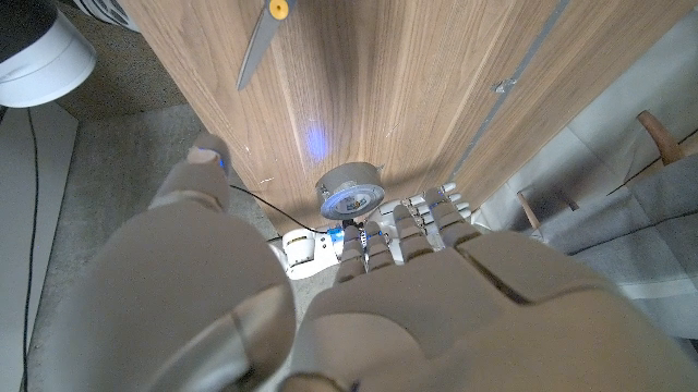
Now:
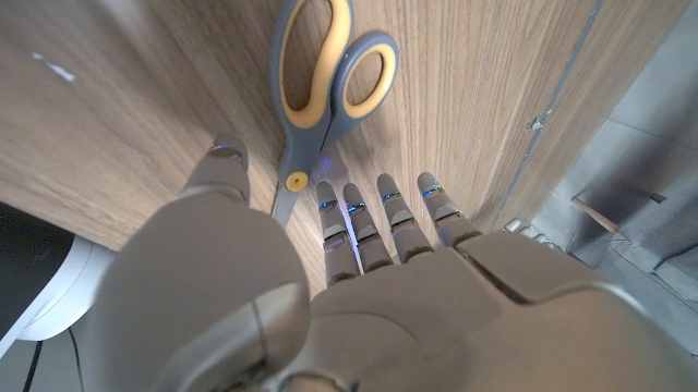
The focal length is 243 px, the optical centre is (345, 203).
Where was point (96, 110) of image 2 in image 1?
out of view
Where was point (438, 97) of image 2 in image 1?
[418, 1]
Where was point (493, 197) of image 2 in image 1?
[449, 152]
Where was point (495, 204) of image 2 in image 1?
[450, 161]
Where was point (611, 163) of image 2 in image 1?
[555, 168]
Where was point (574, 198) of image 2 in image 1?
[519, 193]
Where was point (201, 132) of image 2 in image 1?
out of view
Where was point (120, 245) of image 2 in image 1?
out of view
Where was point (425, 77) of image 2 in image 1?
out of view
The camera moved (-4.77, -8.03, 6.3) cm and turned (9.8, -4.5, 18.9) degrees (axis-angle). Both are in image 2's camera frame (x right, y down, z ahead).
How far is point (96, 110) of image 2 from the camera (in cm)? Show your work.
Match in image 1: out of view, so can't triangulate
Depth ≈ 11.2 cm
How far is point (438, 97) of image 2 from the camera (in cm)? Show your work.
Match in image 1: (418, 1)
Lens distortion: small, but non-square pixels can throw off triangulation
Depth ≈ 22.0 cm
